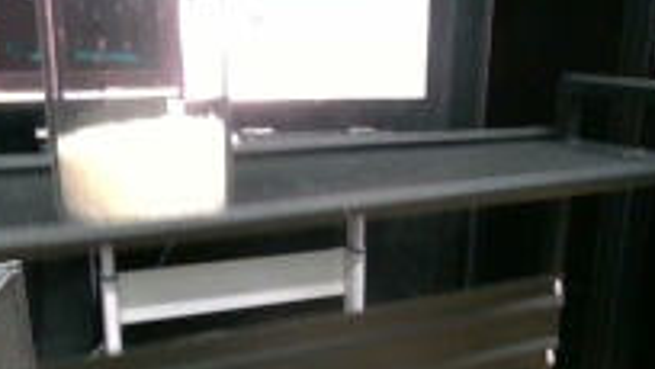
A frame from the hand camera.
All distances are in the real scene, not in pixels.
What's the straight distance from the spot at pixel (x=8, y=85) over to the spot at pixel (x=467, y=101)? Use a full sentence. A straight line from the spot at pixel (x=8, y=85) to the spot at pixel (x=467, y=101) would be 160.9 cm long.
Where along the depth axis is the spot at pixel (x=69, y=232), counting from the camera? Use a full sentence. Along the camera's viewing axis, the spot at pixel (x=69, y=232) is 19.1 cm out.
How far do you reckon the spot at pixel (x=184, y=197) is from the spot at pixel (x=85, y=129)? Use a full sentence. The actual distance between the spot at pixel (x=184, y=197) and the spot at pixel (x=85, y=129) is close to 3.4 cm.
